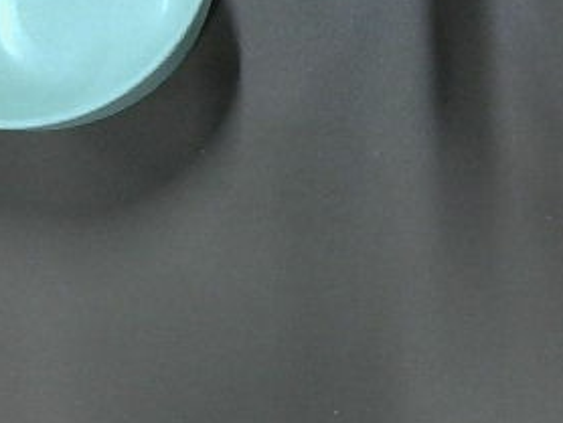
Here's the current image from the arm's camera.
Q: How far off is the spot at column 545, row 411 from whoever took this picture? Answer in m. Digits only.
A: 0.343
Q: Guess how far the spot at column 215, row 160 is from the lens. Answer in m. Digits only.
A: 0.379
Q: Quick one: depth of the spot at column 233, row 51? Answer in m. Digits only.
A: 0.384
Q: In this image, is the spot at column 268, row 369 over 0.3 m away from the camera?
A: Yes.
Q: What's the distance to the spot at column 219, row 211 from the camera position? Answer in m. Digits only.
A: 0.376
